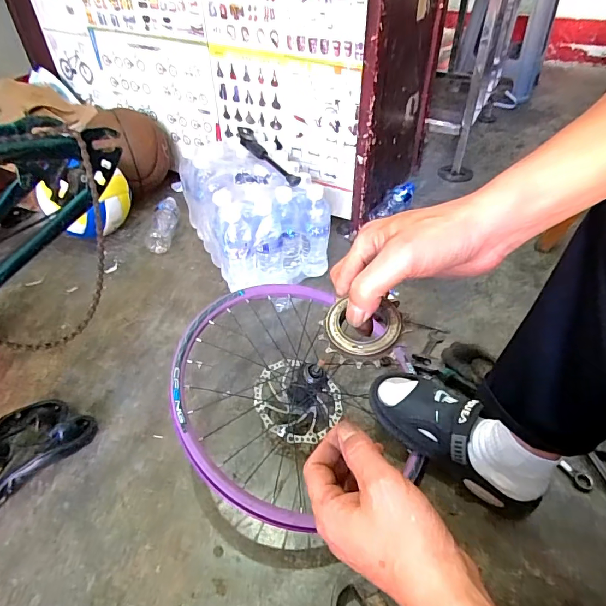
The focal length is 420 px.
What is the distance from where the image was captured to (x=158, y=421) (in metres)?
0.734

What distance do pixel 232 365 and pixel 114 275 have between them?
41.7 centimetres

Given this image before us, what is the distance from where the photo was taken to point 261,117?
106.2cm

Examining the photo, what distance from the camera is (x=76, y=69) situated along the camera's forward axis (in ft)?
4.146

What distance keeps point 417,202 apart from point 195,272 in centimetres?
70.9

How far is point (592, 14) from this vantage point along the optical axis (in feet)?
6.311

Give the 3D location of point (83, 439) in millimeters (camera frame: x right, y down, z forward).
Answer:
(-343, 213, 663)

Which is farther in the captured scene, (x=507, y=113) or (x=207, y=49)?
(x=507, y=113)

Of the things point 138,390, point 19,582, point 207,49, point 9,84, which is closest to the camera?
point 19,582

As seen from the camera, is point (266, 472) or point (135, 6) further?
point (135, 6)

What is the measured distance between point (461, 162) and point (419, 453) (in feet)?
3.313

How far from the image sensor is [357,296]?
0.296 meters

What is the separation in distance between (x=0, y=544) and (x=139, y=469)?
196mm

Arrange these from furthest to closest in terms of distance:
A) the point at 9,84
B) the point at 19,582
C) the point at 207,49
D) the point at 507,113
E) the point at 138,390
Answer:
the point at 507,113 > the point at 9,84 > the point at 207,49 > the point at 138,390 > the point at 19,582

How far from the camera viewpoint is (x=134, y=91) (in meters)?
1.222

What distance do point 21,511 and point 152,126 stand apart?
1.001 m

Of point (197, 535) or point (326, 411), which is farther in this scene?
point (326, 411)

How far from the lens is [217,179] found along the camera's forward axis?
89.3cm

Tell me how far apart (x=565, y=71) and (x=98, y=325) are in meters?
2.414

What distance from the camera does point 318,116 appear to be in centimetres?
98.8

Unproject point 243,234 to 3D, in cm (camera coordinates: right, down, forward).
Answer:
(-11.7, -13.5, 83.9)

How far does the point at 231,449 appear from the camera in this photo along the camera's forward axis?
2.286ft

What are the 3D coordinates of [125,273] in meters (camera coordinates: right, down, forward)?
(-0.421, -0.069, 1.009)
